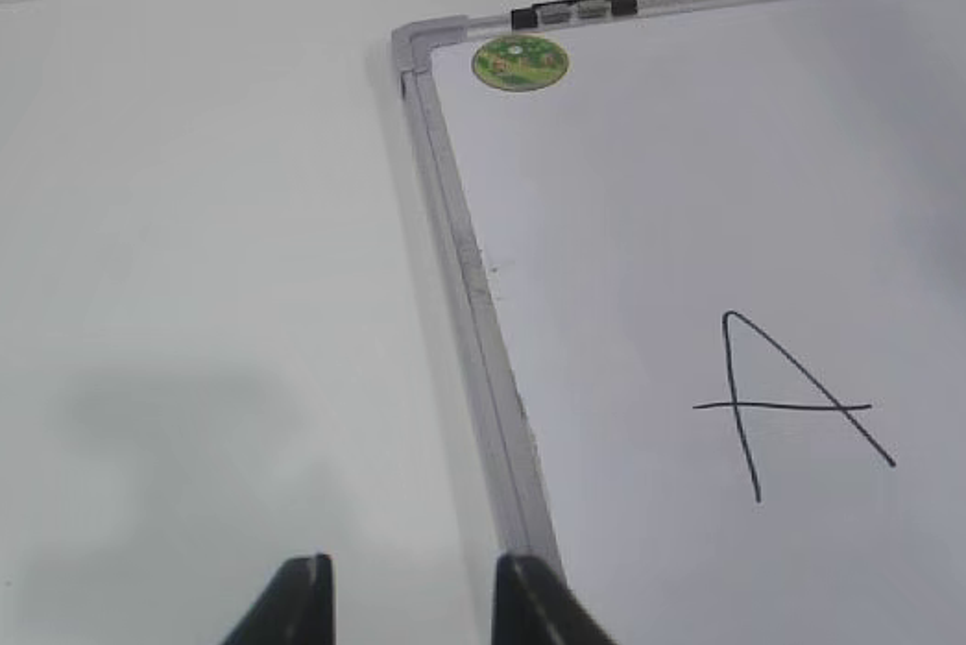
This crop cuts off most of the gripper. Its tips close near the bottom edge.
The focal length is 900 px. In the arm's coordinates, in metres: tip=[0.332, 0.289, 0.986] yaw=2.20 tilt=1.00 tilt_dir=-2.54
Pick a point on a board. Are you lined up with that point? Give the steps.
Board: pixel (619, 246)
Where the gripper would land, going straight down: below the picture
Gap right in the picture ≈ 0.099 m
Gap up in the picture ≈ 0.242 m
Picture right, in the arm's axes = (cos(yaw), sin(yaw)) = (cos(2.20), sin(2.20)) = (-0.589, 0.808)
Picture up, in the arm's axes = (-sin(yaw), cos(yaw)) = (-0.808, -0.589)
Move = gap right × picture right + gap up × picture up = 0.099 × (-0.589, 0.808) + 0.242 × (-0.808, -0.589) = (-0.254, -0.063) m
Goal = tip + move = (0.332, 0.289) + (-0.254, -0.063) = (0.078, 0.226) m
Length of the move = √((-0.254)² + (-0.063)²) = 0.262 m
Lined up (within 0.02 m)? 0.262 ≥ 0.02, so no
